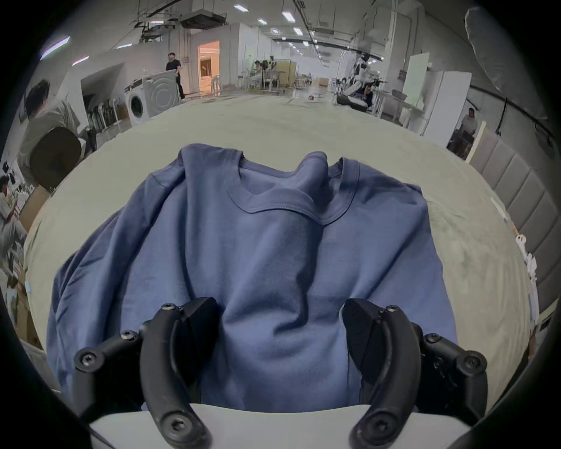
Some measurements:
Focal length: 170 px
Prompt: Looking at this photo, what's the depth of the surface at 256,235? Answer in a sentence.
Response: The depth of the surface at 256,235 is 15.0cm.

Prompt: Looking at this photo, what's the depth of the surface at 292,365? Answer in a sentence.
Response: The depth of the surface at 292,365 is 9.2cm.

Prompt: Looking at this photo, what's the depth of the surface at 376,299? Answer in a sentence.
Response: The depth of the surface at 376,299 is 12.9cm.

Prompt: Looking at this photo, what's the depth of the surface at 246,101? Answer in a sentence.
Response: The depth of the surface at 246,101 is 53.0cm.

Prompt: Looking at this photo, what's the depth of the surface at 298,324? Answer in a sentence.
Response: The depth of the surface at 298,324 is 11.4cm.

